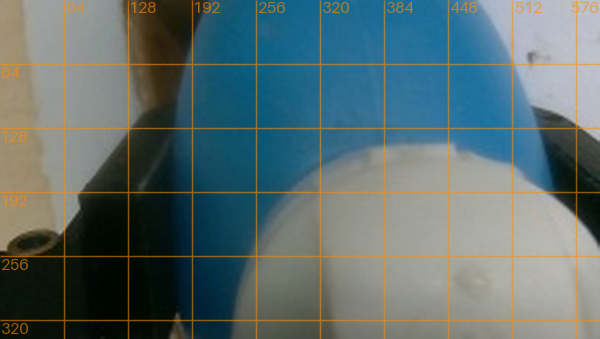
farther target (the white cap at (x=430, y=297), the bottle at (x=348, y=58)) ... bottle
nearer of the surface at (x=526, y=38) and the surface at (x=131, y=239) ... surface at (x=131, y=239)
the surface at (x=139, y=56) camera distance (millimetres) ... 167
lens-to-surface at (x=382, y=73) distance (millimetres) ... 75
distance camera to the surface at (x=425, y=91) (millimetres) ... 75
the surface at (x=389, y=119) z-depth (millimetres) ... 72
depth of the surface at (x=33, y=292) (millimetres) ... 65
